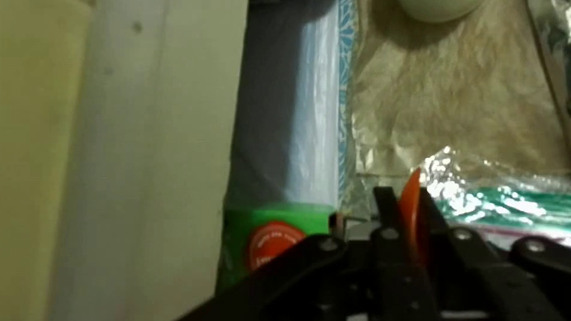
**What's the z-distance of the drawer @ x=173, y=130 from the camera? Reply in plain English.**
From where the picture was taken, the drawer @ x=173, y=130 is about 4.9 in away.

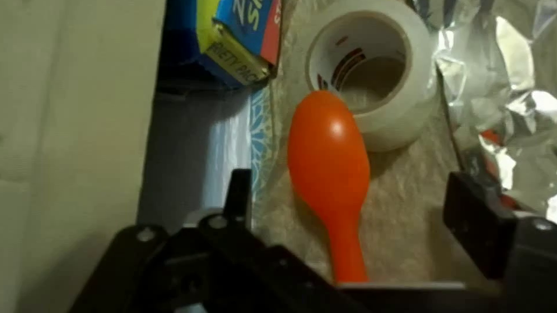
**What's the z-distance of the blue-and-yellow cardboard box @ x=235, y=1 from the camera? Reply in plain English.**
From where the picture was taken, the blue-and-yellow cardboard box @ x=235, y=1 is about 7.1 in away.

